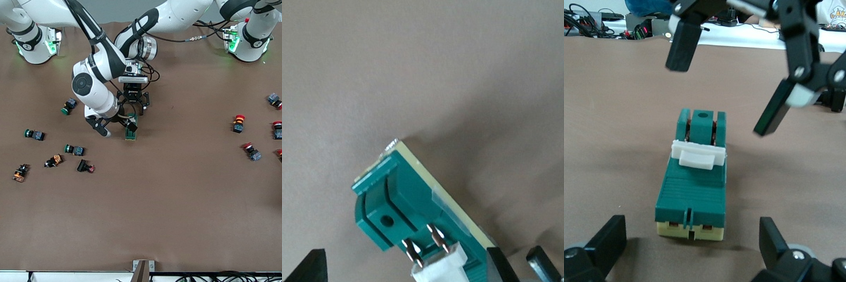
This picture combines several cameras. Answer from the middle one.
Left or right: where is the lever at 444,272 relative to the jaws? right
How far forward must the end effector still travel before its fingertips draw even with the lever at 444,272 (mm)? 8
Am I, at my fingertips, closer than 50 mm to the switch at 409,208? Yes.
